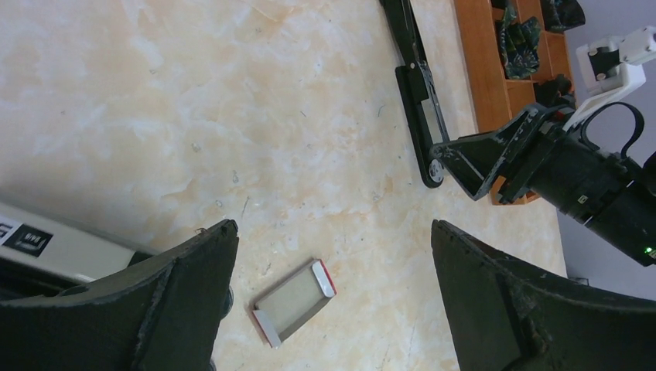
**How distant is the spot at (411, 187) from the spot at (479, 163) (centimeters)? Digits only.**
9.0

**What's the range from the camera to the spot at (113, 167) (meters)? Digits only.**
0.226

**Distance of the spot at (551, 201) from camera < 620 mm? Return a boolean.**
true

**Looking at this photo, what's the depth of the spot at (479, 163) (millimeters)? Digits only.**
326

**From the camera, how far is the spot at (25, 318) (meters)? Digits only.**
0.048

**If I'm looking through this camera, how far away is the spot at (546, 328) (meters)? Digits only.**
0.068

